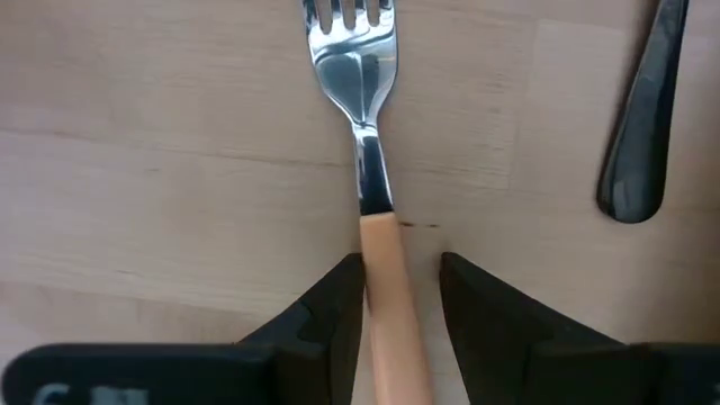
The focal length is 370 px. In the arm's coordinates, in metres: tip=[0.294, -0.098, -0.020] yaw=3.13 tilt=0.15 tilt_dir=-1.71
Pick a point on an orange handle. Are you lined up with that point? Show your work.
Orange handle: at (388, 304)
Where the gripper would land: (396, 269)
Offset right in the picture: about -0.004 m
Offset up in the picture: about -0.004 m
Picture right, in the arm's axes = (cos(yaw), sin(yaw)) = (cos(3.13), sin(3.13)) = (-1.000, 0.012)
Picture up, in the arm's axes = (-sin(yaw), cos(yaw)) = (-0.012, -1.000)
Move = offset right * picture right + offset up * picture up = -0.004 * (-1.000, 0.012) + (-0.004) * (-0.012, -1.000) = (0.004, 0.004) m
Goal = tip + move = (0.294, -0.098) + (0.004, 0.004) = (0.298, -0.094) m
Length of the move = sqrt(0.004^2 + 0.004^2) = 0.006 m
Lined up (within 0.02 m)? 0.006 < 0.02, so yes
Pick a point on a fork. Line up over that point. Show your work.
Fork: at (362, 124)
Where the gripper would land: (396, 269)
Offset right in the picture: about -0.010 m
Offset up in the picture: about 0.043 m
Picture right, in the arm's axes = (cos(yaw), sin(yaw)) = (cos(3.13), sin(3.13)) = (-1.000, 0.012)
Picture up, in the arm's axes = (-sin(yaw), cos(yaw)) = (-0.012, -1.000)
Move = offset right * picture right + offset up * picture up = -0.010 * (-1.000, 0.012) + 0.043 * (-0.012, -1.000) = (0.009, -0.043) m
Goal = tip + move = (0.294, -0.098) + (0.009, -0.043) = (0.303, -0.141) m
Length of the move = sqrt(0.009^2 + (-0.043)^2) = 0.044 m
Lined up before moving (within 0.02 m)? 0.044 >= 0.02, so no
